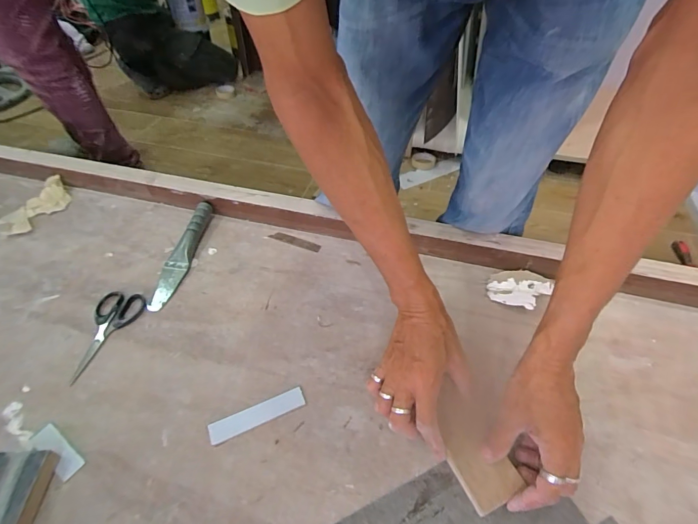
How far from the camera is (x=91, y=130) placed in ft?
3.419

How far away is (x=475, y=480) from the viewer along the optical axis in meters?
0.373

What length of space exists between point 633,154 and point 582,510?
0.337 metres

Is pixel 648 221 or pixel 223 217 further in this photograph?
pixel 223 217

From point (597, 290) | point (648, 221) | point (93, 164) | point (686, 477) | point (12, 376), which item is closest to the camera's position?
point (648, 221)

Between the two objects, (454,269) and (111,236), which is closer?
(454,269)

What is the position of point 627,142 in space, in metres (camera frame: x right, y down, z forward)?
(0.195, -0.084, 0.265)

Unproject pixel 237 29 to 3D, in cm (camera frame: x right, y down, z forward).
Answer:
(-56.9, -118.9, 193.3)

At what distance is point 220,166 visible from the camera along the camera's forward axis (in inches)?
52.86

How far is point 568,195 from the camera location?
4.029 feet

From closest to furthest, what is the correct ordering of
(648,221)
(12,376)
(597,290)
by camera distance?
(648,221) → (597,290) → (12,376)

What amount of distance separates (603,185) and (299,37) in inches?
9.86

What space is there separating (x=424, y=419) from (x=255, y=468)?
185 millimetres

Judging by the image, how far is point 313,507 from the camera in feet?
1.229

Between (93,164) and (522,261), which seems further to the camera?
(93,164)

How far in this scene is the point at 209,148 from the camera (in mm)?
1471

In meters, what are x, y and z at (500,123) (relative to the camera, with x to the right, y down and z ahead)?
(0.183, -0.167, 0.457)

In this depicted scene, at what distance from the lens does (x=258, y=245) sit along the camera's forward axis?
613 millimetres

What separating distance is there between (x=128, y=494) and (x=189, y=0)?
2.123 meters

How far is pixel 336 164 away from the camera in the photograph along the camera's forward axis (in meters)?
0.344

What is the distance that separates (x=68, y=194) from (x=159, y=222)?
20.3 centimetres

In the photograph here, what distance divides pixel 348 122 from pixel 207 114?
1.628m

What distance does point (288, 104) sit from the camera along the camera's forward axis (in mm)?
314
